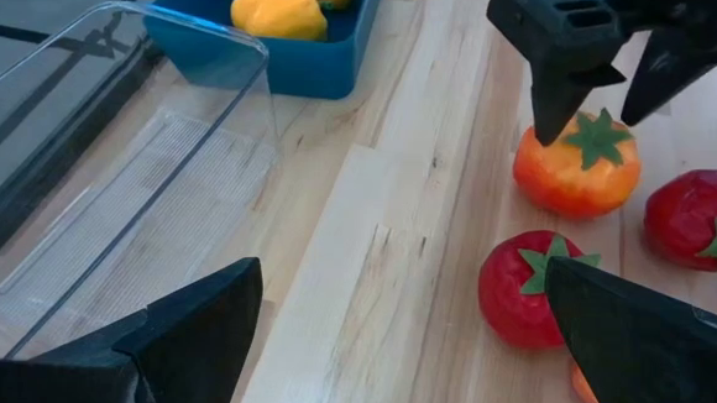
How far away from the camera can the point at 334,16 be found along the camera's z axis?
430mm

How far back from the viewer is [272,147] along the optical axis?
1.147 ft

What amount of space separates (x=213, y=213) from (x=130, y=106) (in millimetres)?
158

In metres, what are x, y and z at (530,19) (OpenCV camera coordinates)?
(0.077, -0.082, 0.178)

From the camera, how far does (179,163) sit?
1.108 ft

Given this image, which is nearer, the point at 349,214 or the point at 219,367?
the point at 219,367

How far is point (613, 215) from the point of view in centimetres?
29.7

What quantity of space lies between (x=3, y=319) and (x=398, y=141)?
0.318 metres

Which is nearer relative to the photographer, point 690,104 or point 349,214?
point 349,214

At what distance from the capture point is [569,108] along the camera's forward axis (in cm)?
21.8

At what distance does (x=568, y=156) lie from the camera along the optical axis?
0.862 ft

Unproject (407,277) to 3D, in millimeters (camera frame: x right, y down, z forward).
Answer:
(34, 53, 280)

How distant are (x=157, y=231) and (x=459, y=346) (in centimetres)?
23.7

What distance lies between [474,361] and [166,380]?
0.727 feet

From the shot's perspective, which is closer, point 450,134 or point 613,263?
point 613,263

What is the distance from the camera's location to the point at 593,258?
212 millimetres

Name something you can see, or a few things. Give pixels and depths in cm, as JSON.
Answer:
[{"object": "red tomato", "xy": [530, 292], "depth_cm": 20.9}]

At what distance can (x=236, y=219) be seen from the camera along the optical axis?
31.3 cm
